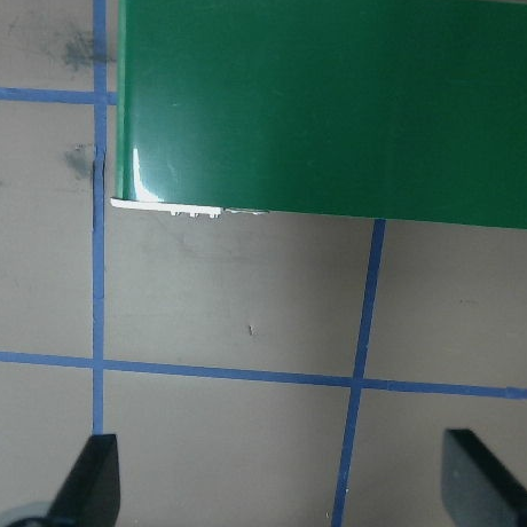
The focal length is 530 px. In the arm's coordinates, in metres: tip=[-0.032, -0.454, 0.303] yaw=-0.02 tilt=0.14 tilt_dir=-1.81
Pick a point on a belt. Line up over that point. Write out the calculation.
Belt: at (358, 93)
Spot straight below the gripper: (259, 235)
Error right in the image ≈ 0.065 m
Error up in the image ≈ 0.113 m
Image right, in the arm's axes = (cos(yaw), sin(yaw)) = (cos(-0.02), sin(-0.02)) = (1.000, -0.020)
Image up, in the arm's axes = (-sin(yaw), cos(yaw)) = (0.020, 1.000)
Move = error right × image right + error up × image up = 0.065 × (1.000, -0.020) + 0.113 × (0.020, 1.000) = (0.067, 0.112) m
Goal = tip + move = (-0.032, -0.454) + (0.067, 0.112) = (0.035, -0.342) m
Length of the move = √(0.067² + 0.112²) = 0.131 m
Lined up before the move (within 0.02 m)? 0.131 ≥ 0.02, so no
